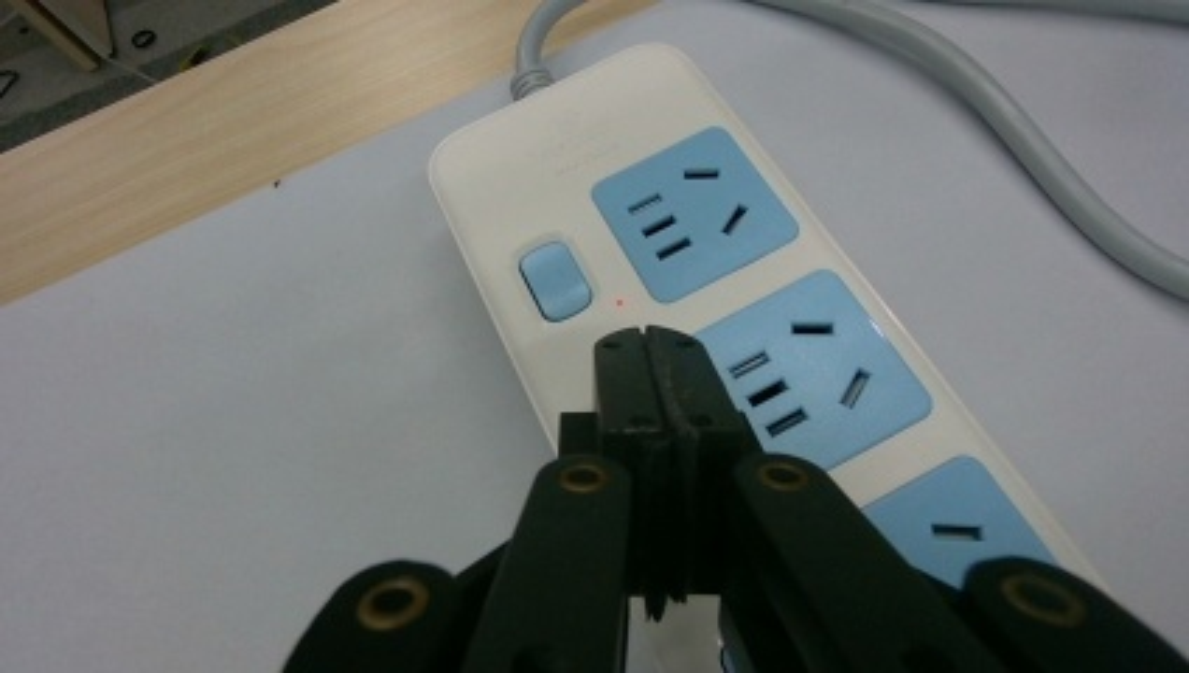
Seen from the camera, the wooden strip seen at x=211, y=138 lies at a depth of 23.1 centimetres.
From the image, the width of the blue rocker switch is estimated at 1.2 centimetres.
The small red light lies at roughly 12.5 centimetres from the camera.
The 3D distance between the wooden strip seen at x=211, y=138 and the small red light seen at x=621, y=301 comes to 19.7 centimetres.
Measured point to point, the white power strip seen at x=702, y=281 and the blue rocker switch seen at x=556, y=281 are 3.0 centimetres apart.
